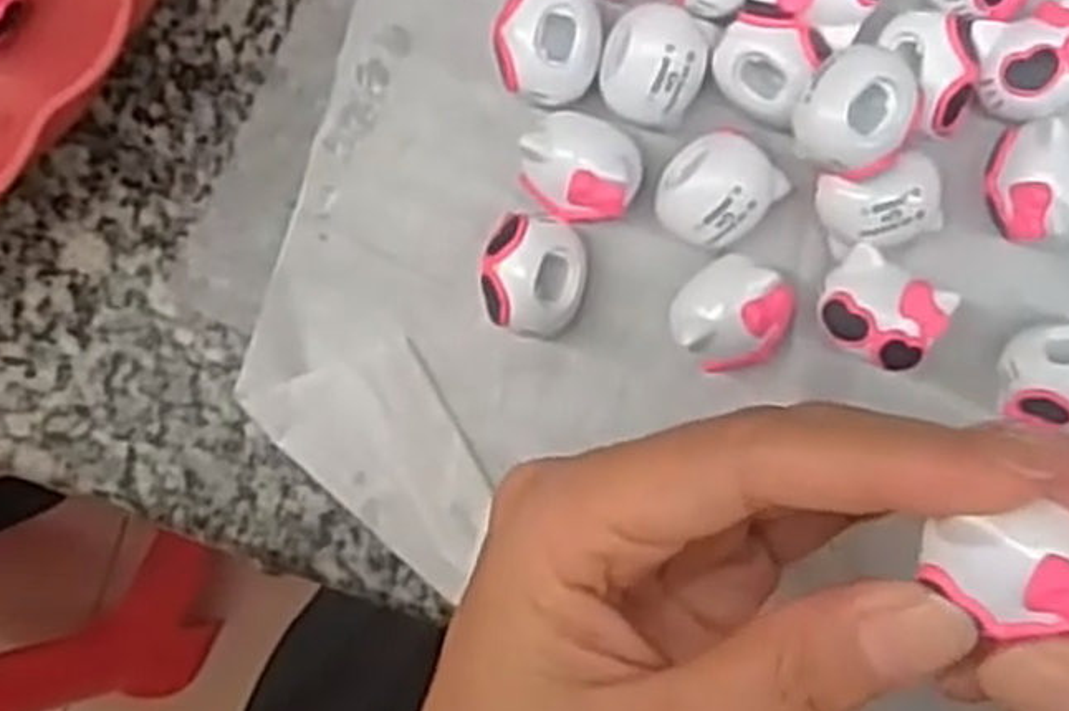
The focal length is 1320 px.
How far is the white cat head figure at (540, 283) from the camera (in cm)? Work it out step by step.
Endpoints: (531, 213), (531, 338)
Physical size ≈ 2.7 cm
Size in the image = 338 − 213 = 125 px
Distance from the camera = focal length × physical size ÷ size in the image = 1320 × 2.7 ÷ 125 = 28.5 cm
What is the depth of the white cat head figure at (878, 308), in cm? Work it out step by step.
Endpoints: (822, 281), (939, 344)
Physical size ≈ 2.7 cm
Size in the image = √((939 − 822)² + (344 − 281)²) = 133 px
Distance from the camera = focal length × physical size ÷ size in the image = 1320 × 2.7 ÷ 133 = 26.8 cm
